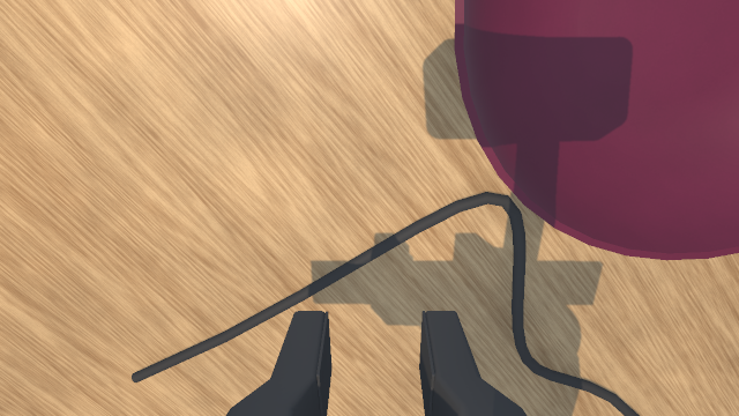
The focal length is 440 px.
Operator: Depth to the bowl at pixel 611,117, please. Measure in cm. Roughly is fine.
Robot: I'd estimate 19 centimetres.
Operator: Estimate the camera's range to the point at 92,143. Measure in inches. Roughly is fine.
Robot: It's 8 inches away.
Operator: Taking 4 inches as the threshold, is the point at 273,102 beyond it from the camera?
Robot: yes
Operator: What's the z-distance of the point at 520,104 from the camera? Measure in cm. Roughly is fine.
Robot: It's about 18 centimetres away.
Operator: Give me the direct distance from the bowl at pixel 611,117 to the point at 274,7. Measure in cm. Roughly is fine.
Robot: roughly 15 centimetres
